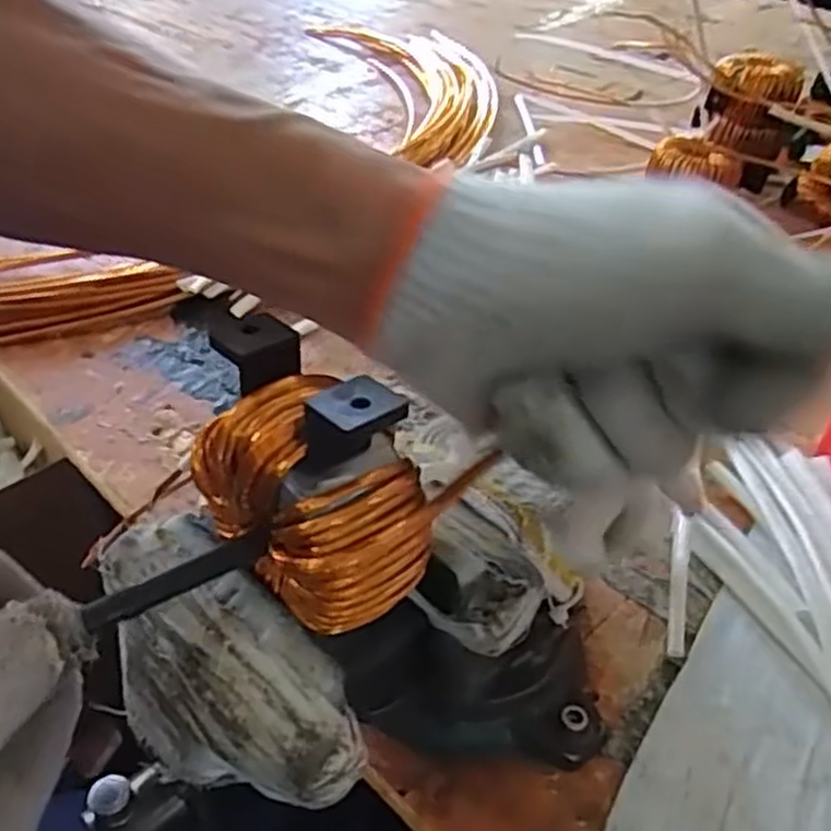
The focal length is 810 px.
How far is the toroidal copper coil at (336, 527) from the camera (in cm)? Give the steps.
Endpoints: (194, 437), (425, 572)
Actual size ~ 7.7 cm
Size in pixels = sqrt((425 - 194)**2 + (572 - 437)**2) = 268 px
Distance = focal length * actual size / size in pixels = 810 * 7.7 / 268 = 23.3 cm
